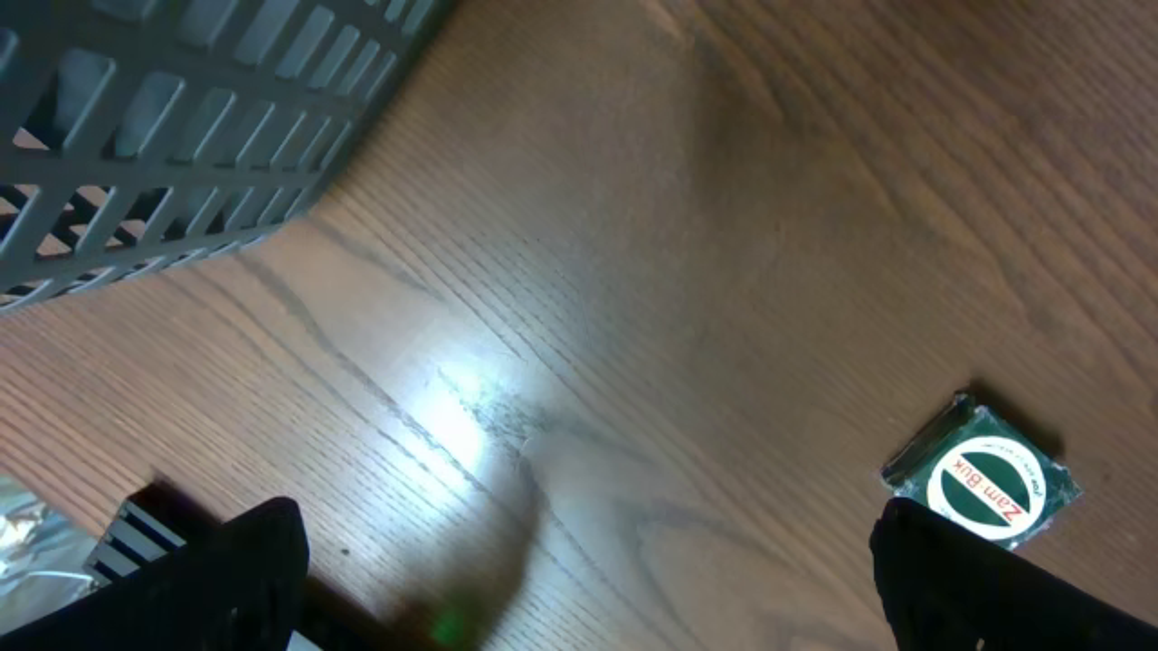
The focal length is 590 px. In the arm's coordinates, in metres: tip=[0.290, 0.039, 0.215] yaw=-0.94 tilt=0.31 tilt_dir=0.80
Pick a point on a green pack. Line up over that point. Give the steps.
Green pack: at (970, 469)
Spot straight below the gripper: (603, 327)
Error right in the picture ~ 0.184 m
Error up in the picture ~ -0.064 m
Picture right, in the arm's axes = (cos(yaw), sin(yaw)) = (cos(-0.94), sin(-0.94)) = (0.590, -0.808)
Picture up, in the arm's axes = (-sin(yaw), cos(yaw)) = (0.808, 0.590)
Move = error right * picture right + error up * picture up = 0.184 * (0.590, -0.808) + (-0.064) * (0.808, 0.590) = (0.057, -0.186) m
Target = tip + move = (0.290, 0.039) + (0.057, -0.186) = (0.347, -0.147) m
Distance to move = sqrt(0.057**2 + (-0.186)**2) = 0.195 m
Lined up before moving (within 0.02 m)? 0.195 >= 0.02, so no
